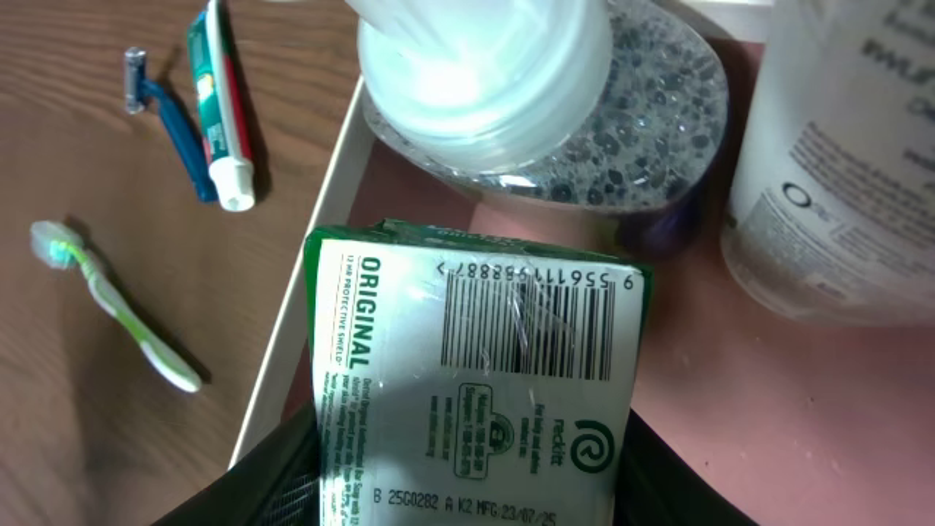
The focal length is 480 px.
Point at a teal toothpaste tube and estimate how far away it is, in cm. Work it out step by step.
Position in the image: (225, 140)
Edge pixels: (198, 111), (240, 103)
Apparent size = sqrt((240 - 198)**2 + (111 - 103)**2) = 43 px
Physical size ~ 2.3 cm
Depth = focal length * physical size / apparent size = 480 * 2.3 / 43 = 25.7 cm
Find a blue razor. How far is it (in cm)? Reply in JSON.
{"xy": [140, 89], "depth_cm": 29.9}
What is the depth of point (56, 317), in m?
0.327
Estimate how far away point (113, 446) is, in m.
0.286
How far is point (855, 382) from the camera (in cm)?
14.8
